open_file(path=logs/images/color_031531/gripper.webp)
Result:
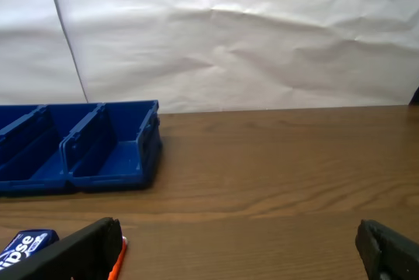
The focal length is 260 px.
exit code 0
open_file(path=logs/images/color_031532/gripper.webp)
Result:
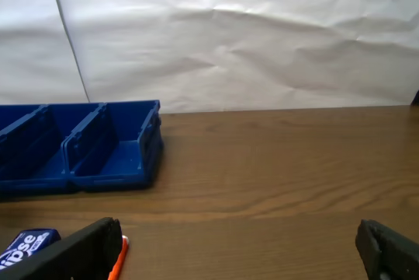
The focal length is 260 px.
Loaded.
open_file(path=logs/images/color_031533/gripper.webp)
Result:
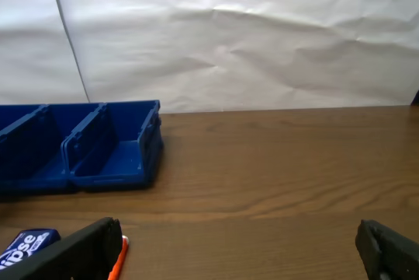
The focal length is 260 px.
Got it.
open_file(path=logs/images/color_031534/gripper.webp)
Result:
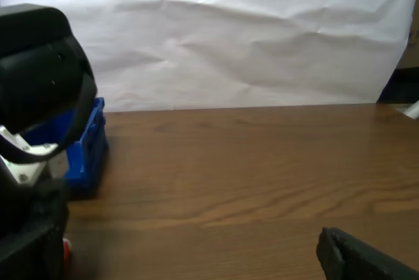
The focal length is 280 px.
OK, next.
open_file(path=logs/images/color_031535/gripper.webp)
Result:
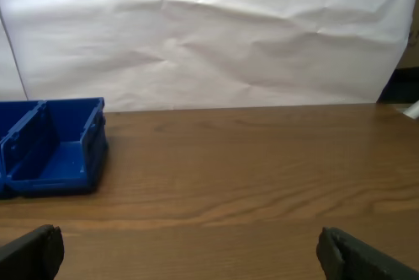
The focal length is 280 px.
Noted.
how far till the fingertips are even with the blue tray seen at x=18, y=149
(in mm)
Moving straight along its axis, the tool tip reaches the level of the blue tray seen at x=18, y=149 after 228 millimetres.

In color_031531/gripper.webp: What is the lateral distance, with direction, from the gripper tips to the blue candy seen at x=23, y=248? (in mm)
The left/right displacement of the blue candy seen at x=23, y=248 relative to the tool tip is 222 millimetres left.

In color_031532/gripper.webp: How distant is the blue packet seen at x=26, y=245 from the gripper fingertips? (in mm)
The straight-line distance between the gripper tips and the blue packet seen at x=26, y=245 is 278 millimetres.

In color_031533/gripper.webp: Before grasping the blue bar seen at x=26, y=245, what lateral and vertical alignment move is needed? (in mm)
The horizontal and vertical correction to target the blue bar seen at x=26, y=245 is 220 millimetres left and 139 millimetres down.

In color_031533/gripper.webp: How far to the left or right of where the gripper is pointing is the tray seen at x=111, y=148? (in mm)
The arm's lateral step to align the jaws with the tray seen at x=111, y=148 is 239 millimetres left.

